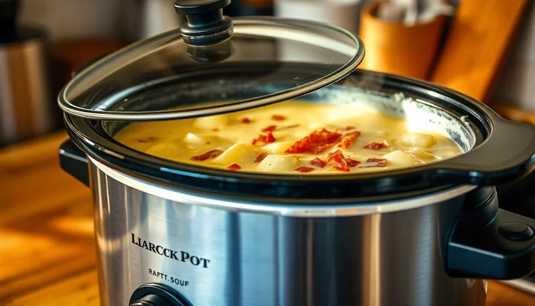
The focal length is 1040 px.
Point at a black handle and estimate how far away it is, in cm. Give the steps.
Position in the image: (74, 161)
Endpoints: (63, 143), (88, 185)
Size in the image = √((88 − 63)² + (185 − 143)²) = 49 px
Actual size ≈ 3.5 cm
Distance from the camera = focal length × actual size / size in the image = 1040 × 3.5 / 49 = 74.3 cm
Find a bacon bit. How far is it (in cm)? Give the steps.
Position in the image: (314, 142)
Endpoints: (286, 151), (340, 134)
Size in the image = √((340 − 286)² + (151 − 134)²) = 57 px
Actual size ≈ 4.0 cm
Distance from the camera = focal length × actual size / size in the image = 1040 × 4.0 / 57 = 73.0 cm
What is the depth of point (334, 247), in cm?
59.0
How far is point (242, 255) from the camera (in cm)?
59.8
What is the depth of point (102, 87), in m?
0.692
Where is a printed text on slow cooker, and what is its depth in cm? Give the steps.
Position in the image: (170, 252)
Endpoints: (131, 240), (207, 264)
Size in the image = √((207 − 131)² + (264 − 240)²) = 80 px
Actual size ≈ 4.7 cm
Distance from the camera = focal length × actual size / size in the image = 1040 × 4.7 / 80 = 61.1 cm
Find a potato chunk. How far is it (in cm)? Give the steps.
Position in the image: (238, 154)
Endpoints: (213, 159), (257, 150)
Size in the image = √((257 − 213)² + (159 − 150)²) = 45 px
Actual size ≈ 2.9 cm
Distance from the camera = focal length × actual size / size in the image = 1040 × 2.9 / 45 = 67.0 cm
